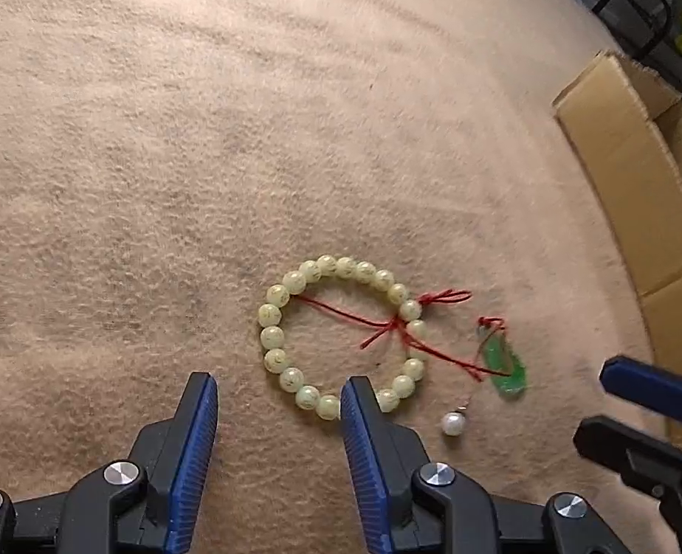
> Estimate depth: the point at x=195, y=343. In cm, please. Roughly is fine.
13 cm.
> which of the point at x=172, y=26 and the point at x=58, y=39 does the camera see from farther away
The point at x=172, y=26.
> Depth to the point at x=514, y=552, please. In cm, please. Roughly is fine.
7 cm.
